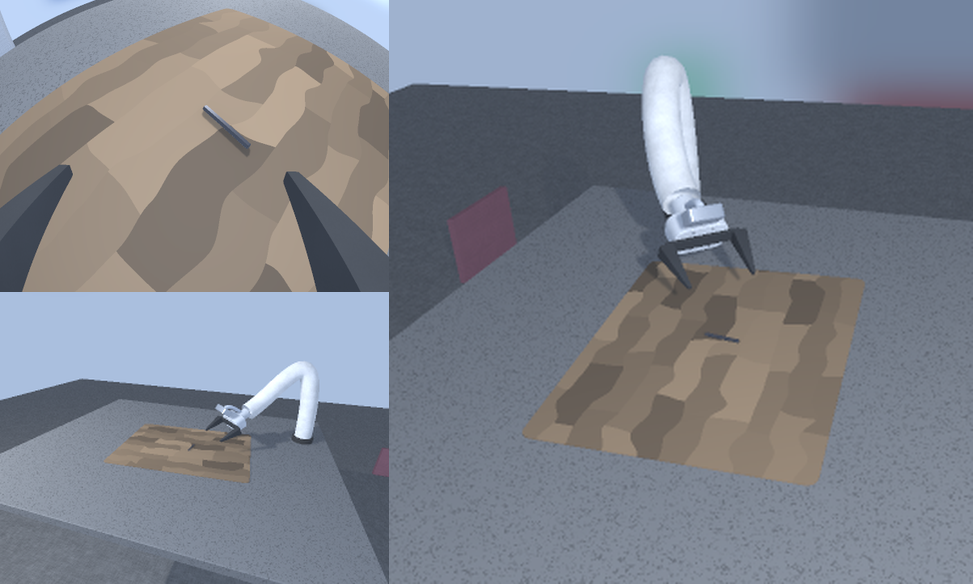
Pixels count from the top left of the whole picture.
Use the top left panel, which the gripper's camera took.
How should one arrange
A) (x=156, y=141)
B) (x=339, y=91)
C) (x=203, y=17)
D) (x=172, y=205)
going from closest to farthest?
(x=172, y=205), (x=156, y=141), (x=339, y=91), (x=203, y=17)

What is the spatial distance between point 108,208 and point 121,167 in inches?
1.35

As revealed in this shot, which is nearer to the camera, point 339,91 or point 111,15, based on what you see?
point 339,91

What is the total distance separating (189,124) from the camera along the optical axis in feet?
0.598

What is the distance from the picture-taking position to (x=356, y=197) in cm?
14.3

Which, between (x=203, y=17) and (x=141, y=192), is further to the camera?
(x=203, y=17)

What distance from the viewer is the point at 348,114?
0.661 feet

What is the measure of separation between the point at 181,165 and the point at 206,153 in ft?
0.075

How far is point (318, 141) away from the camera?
0.176 meters

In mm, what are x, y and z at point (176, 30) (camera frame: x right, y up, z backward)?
(-29, 183, -291)

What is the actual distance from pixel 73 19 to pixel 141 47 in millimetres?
279

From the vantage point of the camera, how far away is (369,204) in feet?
0.453

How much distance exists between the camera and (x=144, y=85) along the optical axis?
0.211 metres

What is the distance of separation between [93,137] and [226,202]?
5.01 inches

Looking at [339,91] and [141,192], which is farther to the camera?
[339,91]

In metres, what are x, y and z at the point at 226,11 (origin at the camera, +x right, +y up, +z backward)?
(0.064, 0.272, -0.354)

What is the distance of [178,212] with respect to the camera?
0.138 m

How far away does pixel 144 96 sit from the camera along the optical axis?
0.201m

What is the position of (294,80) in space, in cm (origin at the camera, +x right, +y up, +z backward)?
(12.5, 8.1, -22.8)

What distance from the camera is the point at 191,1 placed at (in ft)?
1.293

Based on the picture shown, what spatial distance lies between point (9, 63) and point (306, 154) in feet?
1.640

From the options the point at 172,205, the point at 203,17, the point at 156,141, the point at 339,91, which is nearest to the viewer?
the point at 172,205

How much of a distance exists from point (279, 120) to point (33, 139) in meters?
0.251
